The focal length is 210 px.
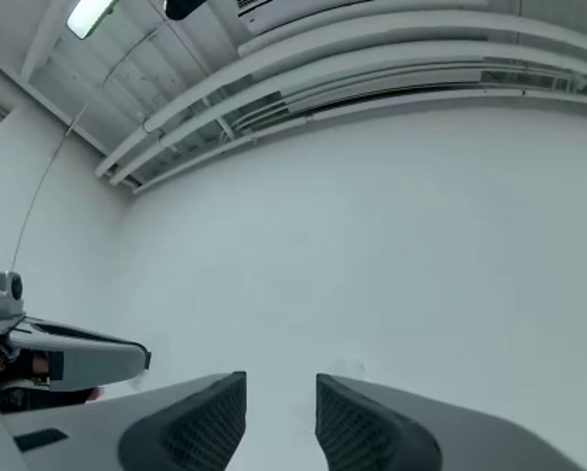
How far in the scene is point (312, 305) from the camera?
0.738m

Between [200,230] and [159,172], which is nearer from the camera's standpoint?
[200,230]

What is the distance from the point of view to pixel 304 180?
42.31 inches

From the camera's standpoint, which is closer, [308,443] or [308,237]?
[308,443]

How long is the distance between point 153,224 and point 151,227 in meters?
0.035

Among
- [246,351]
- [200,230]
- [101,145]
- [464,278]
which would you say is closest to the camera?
[464,278]

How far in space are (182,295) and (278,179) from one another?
801 millimetres

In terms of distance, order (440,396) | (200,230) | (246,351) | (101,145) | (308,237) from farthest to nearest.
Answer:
1. (101,145)
2. (200,230)
3. (308,237)
4. (246,351)
5. (440,396)

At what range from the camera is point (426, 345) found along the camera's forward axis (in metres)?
0.540

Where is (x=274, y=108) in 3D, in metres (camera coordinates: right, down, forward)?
(-0.116, -0.810, 1.287)

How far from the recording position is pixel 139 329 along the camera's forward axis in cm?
101.1

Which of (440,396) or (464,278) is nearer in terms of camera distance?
(440,396)

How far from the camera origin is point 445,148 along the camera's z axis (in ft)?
2.854

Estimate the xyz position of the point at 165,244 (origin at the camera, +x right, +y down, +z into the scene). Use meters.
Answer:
(-0.844, 0.043, 1.284)

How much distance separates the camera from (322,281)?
0.772 metres

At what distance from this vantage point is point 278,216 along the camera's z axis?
1017mm

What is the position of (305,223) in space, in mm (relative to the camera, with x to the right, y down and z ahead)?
(53, -53, 937)

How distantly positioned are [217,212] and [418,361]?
1190 mm

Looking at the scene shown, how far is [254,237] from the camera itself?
1.006 metres

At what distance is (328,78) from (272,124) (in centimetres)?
42.6

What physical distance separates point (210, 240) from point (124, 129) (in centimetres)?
151.2

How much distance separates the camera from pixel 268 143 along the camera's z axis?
1372 millimetres

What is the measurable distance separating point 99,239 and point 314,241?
6.551 feet
